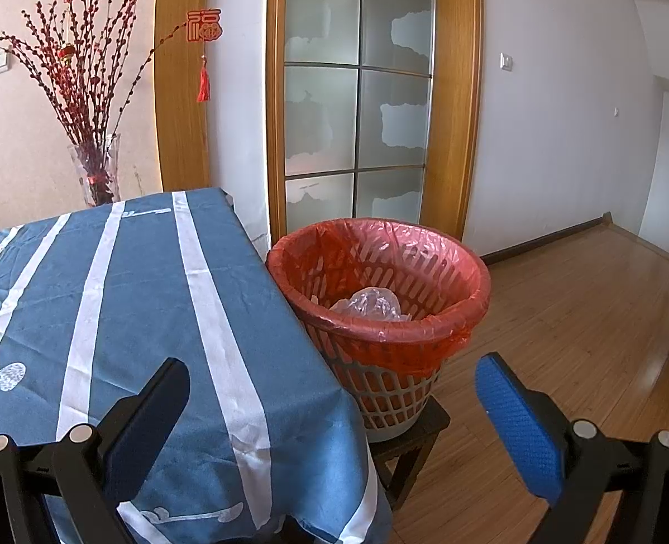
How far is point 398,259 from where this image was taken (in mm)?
558

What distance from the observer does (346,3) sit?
119.2cm

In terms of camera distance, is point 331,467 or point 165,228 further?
point 165,228

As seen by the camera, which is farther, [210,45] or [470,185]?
[470,185]

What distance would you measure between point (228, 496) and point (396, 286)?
0.43 m

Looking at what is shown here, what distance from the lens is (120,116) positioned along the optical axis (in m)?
0.82

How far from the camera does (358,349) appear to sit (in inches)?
13.23

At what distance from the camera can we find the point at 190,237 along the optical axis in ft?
1.51

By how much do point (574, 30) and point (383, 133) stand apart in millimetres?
1739

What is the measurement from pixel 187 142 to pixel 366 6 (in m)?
1.06

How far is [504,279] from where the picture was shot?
1874mm

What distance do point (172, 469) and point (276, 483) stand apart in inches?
3.91

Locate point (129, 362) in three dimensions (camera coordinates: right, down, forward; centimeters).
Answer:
(-17.0, 7.6, 24.3)

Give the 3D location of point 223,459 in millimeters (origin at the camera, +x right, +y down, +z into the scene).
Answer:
(-80, 136, 213)

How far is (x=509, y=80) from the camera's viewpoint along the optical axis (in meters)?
1.45

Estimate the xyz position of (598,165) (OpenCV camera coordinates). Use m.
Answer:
(2.363, -0.931, 2.307)

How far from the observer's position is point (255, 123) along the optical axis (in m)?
1.04

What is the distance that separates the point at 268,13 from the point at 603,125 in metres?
2.90

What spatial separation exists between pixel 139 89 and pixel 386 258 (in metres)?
0.89

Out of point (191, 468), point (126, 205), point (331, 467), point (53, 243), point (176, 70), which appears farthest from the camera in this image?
point (176, 70)

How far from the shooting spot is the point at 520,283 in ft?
6.04

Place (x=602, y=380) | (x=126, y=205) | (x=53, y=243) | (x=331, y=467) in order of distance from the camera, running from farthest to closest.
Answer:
(x=602, y=380) → (x=126, y=205) → (x=53, y=243) → (x=331, y=467)

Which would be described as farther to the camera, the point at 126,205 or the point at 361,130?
the point at 361,130
